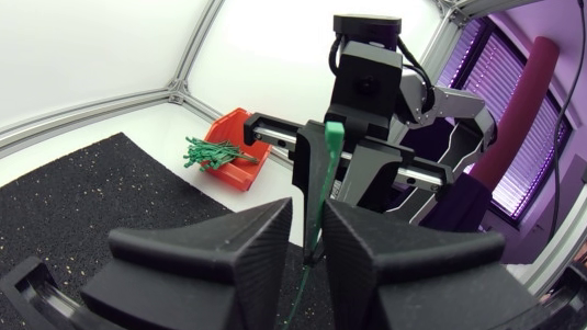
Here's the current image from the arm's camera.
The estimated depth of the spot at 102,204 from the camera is 31.6 centimetres.
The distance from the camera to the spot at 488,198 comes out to 94.2 centimetres.
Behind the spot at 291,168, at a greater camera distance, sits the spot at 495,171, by 95.9 centimetres.
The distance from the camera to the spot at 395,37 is 18.7 centimetres.
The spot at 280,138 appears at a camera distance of 18.5 centimetres.
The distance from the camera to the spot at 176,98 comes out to 78.4 centimetres.
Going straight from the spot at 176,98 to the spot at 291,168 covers 47.4 centimetres.
